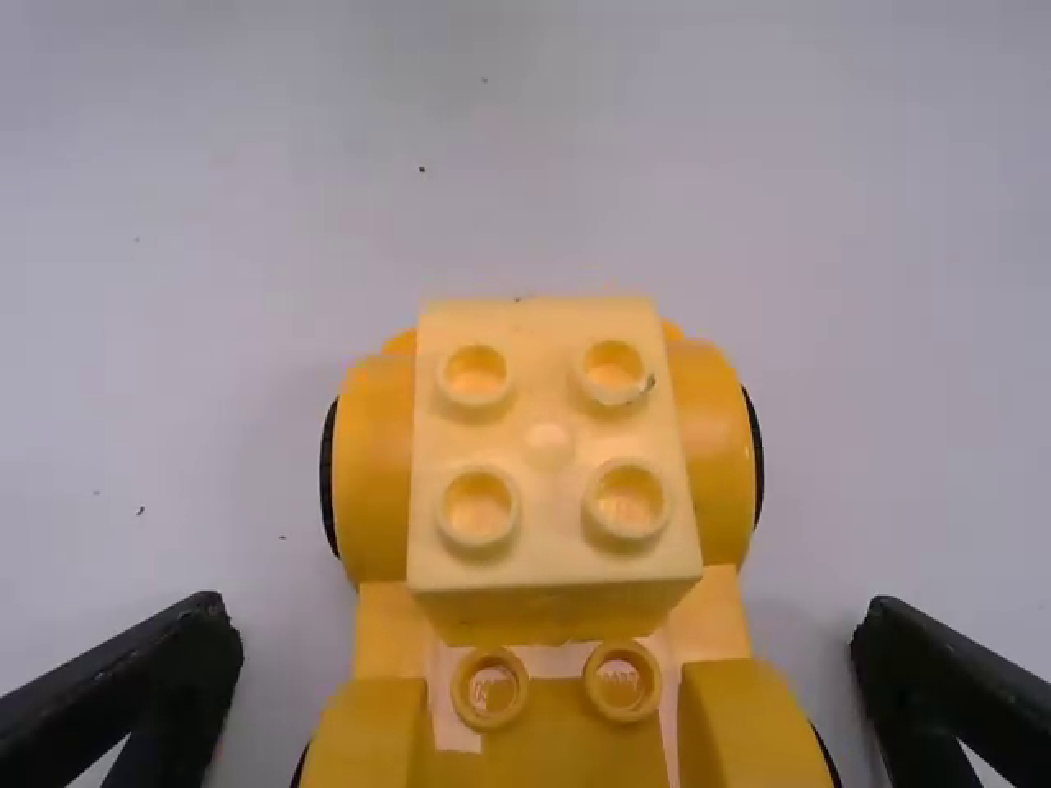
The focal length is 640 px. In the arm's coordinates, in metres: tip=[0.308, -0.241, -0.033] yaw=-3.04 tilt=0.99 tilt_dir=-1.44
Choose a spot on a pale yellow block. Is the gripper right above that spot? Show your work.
Pale yellow block: at (550, 442)
Going straight down, the gripper lands at: (542, 632)
Gap right in the picture ≈ 0.003 m
Gap up in the picture ≈ 0.015 m
Picture right, in the arm's axes = (cos(yaw), sin(yaw)) = (cos(-3.04), sin(-3.04)) = (-0.995, -0.101)
Picture up, in the arm's axes = (-sin(yaw), cos(yaw)) = (0.101, -0.995)
Move = gap right * picture right + gap up * picture up = 0.003 * (-0.995, -0.101) + 0.015 * (0.101, -0.995) = (-0.001, -0.015) m
Goal = tip + move = (0.308, -0.241) + (-0.001, -0.015) = (0.307, -0.256) m
Length of the move = sqrt((-0.001)^2 + (-0.015)^2) = 0.015 m
Lined up (within 0.02 m)? 0.015 < 0.02, so yes
